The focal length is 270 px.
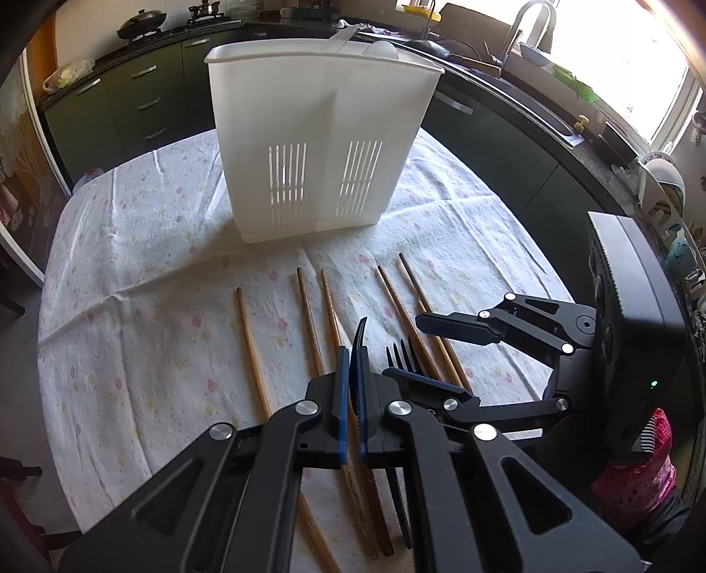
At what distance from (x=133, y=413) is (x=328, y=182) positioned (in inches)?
9.04

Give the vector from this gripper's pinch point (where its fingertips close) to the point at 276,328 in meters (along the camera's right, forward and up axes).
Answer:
(-0.054, 0.061, 0.006)

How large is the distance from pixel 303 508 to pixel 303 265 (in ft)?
0.610

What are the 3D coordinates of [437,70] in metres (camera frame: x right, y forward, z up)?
(0.055, 0.122, 0.137)

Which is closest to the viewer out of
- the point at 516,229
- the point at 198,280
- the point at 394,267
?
the point at 198,280

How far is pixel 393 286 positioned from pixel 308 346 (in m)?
0.087

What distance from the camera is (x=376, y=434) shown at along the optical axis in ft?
0.235

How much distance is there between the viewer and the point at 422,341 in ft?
0.667

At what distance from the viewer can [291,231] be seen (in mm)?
228

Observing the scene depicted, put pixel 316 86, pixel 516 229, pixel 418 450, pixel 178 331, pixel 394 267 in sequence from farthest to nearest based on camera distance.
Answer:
pixel 516 229
pixel 394 267
pixel 178 331
pixel 316 86
pixel 418 450

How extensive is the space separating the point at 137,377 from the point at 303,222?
0.187 metres

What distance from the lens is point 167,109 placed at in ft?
3.504

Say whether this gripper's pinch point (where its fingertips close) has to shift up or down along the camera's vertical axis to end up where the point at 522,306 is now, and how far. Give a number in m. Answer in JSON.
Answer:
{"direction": "up", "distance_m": 0.022}

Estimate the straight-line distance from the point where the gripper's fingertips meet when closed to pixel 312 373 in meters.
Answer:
0.061

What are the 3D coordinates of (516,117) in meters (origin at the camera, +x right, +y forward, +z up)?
(0.367, 0.427, 0.378)

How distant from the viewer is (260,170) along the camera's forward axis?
0.528ft

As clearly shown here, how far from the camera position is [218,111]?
4.47 inches

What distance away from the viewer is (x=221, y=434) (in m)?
0.063

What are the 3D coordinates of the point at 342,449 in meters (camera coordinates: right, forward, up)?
(-0.002, 0.067, -0.046)

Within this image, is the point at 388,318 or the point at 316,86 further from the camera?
the point at 388,318

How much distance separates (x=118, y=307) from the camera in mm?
170

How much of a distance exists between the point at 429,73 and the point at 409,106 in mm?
28

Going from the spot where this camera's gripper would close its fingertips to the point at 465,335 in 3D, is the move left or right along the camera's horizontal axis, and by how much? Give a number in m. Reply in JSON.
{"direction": "right", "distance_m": 0.078}

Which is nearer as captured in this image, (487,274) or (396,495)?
(396,495)

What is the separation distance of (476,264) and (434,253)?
49 mm

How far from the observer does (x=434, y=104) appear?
0.576m

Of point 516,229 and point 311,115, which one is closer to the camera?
point 311,115
